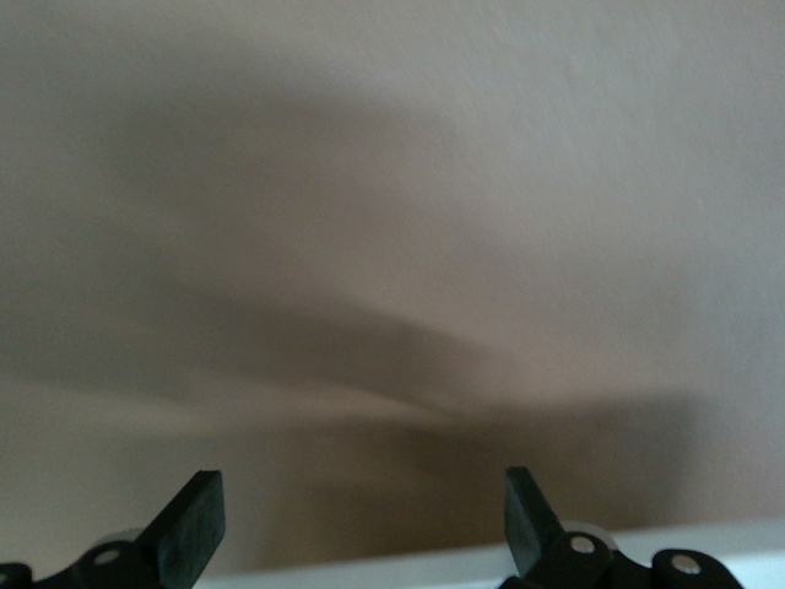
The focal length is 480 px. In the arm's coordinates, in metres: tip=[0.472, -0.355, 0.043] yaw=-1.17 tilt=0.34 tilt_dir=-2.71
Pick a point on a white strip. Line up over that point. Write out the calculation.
White strip: at (417, 567)
Spot straight below the gripper: (370, 401)
Offset right in the image: about 0.019 m
Offset up in the image: about -0.074 m
Image right, in the arm's axes = (cos(yaw), sin(yaw)) = (cos(-1.17), sin(-1.17)) = (0.390, -0.921)
Image up, in the arm's axes = (-sin(yaw), cos(yaw)) = (0.921, 0.390)
Move = offset right * image right + offset up * image up = 0.019 * (0.390, -0.921) + (-0.074) * (0.921, 0.390) = (-0.061, -0.046) m
Target = tip + move = (0.472, -0.355) + (-0.061, -0.046) = (0.411, -0.401) m
Distance to move = sqrt((-0.061)^2 + (-0.046)^2) = 0.076 m
Lined up already (within 0.02 m)? 0.076 >= 0.02, so no
